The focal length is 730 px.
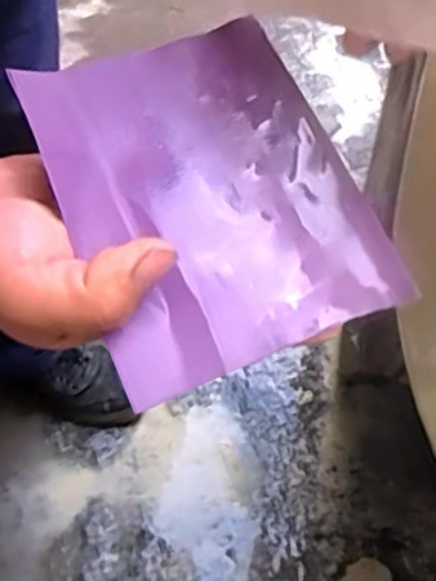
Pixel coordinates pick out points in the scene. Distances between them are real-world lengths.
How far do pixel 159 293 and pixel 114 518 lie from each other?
0.646 m

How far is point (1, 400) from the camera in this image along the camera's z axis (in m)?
0.935

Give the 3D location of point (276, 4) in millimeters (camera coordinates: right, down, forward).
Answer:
(23, -112, 279)

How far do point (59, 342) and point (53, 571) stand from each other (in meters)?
0.638

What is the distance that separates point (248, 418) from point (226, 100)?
27.42 inches

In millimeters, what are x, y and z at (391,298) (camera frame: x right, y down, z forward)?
(64, 3, 273)

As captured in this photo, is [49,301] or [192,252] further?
[192,252]

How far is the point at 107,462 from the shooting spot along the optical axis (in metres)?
0.900

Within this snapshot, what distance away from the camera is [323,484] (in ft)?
2.974

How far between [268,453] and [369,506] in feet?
0.427

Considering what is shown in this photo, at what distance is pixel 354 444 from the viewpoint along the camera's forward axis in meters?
0.941

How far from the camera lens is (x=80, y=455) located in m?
0.904

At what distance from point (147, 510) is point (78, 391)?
6.19 inches

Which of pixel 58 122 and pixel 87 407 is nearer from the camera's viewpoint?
pixel 58 122

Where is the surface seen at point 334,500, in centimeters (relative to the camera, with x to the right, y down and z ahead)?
(13.6, 24.3, 89.4)

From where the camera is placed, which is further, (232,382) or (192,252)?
(232,382)

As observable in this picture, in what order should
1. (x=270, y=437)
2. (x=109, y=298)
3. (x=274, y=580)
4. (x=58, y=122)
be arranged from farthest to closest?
(x=270, y=437) → (x=274, y=580) → (x=58, y=122) → (x=109, y=298)

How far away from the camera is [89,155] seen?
27.5cm

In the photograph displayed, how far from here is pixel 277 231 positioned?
0.283m

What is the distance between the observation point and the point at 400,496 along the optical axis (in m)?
0.902

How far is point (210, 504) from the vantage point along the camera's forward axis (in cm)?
87.3

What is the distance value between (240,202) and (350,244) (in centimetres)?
4.5

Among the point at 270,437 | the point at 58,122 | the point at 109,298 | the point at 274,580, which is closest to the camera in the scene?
the point at 109,298
